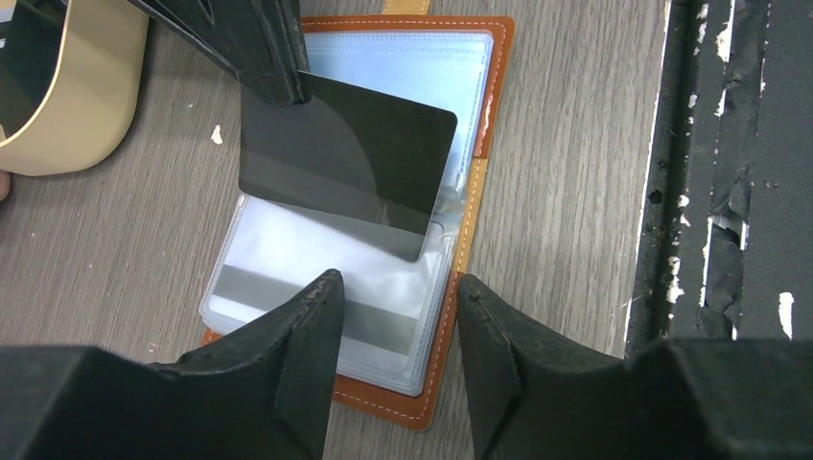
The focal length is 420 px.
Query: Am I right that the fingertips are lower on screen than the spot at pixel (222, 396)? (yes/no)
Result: No
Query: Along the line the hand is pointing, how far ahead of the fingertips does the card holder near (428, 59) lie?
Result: Approx. 0.077 m
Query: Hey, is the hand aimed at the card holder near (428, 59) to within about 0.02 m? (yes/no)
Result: No
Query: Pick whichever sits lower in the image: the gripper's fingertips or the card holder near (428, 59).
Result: The gripper's fingertips
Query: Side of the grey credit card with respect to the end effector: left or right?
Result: Left
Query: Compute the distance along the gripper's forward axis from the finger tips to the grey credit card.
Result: Approx. 0.035 m
